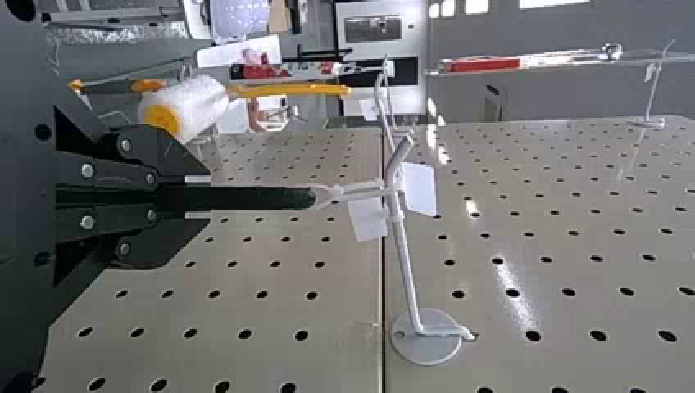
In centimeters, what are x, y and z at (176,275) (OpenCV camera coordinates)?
(-11.3, 5.2, 22.6)

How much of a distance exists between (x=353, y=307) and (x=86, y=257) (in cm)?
12.6

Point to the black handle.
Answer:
(266, 198)

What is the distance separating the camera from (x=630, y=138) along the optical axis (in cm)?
40.5

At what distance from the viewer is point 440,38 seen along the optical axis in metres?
4.358

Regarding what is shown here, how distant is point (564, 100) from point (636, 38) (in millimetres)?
714

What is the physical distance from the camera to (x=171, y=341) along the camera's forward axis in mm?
178

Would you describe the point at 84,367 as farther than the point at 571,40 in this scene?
No

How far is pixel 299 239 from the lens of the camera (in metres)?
0.257

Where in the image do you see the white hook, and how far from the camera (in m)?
(405, 254), 0.148 m

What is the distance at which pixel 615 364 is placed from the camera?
0.493 ft

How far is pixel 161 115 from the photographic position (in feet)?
0.845

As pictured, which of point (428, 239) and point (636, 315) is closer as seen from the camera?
point (636, 315)

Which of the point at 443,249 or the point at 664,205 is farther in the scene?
the point at 664,205

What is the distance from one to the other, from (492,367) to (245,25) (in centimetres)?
172.4

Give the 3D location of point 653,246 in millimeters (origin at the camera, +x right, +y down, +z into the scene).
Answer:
(187, 32, 219)

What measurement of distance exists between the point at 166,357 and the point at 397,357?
0.110 metres

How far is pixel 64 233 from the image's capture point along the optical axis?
91 mm

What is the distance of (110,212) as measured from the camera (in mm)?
106
